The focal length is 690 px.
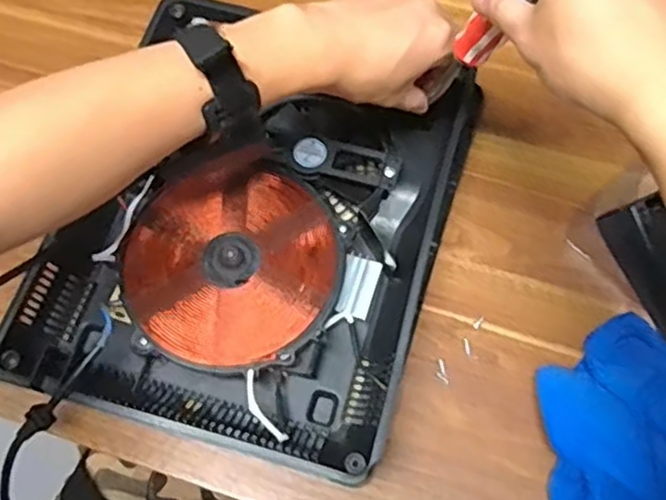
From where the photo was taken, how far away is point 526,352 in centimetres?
51.6

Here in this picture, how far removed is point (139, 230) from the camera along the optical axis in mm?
505

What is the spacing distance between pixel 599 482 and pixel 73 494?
1.514 feet

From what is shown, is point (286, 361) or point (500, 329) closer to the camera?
point (286, 361)

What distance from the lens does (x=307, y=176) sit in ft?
1.733

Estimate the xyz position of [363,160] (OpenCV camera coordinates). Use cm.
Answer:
(2.5, -7.3, 56.2)

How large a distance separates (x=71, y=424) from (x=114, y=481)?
142mm

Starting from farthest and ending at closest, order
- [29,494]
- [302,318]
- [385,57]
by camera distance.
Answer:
[29,494], [302,318], [385,57]

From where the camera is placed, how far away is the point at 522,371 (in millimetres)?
510

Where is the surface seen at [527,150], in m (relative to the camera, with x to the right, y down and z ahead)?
(0.168, -0.086, 0.589)

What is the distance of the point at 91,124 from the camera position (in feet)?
1.075

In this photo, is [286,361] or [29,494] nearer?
[286,361]

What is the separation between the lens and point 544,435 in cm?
48.7

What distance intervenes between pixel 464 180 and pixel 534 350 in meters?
0.151

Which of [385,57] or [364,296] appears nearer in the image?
[385,57]

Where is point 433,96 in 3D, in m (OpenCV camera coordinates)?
(0.076, -0.117, 0.516)

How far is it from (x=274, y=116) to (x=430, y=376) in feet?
0.799

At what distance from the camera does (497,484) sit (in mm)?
478

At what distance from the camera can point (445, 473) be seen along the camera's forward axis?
18.98 inches

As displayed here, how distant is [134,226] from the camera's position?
511 millimetres

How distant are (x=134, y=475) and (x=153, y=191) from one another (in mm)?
272

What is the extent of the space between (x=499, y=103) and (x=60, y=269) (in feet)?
1.278

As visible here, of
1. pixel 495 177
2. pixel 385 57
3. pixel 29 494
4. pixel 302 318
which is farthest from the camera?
pixel 29 494
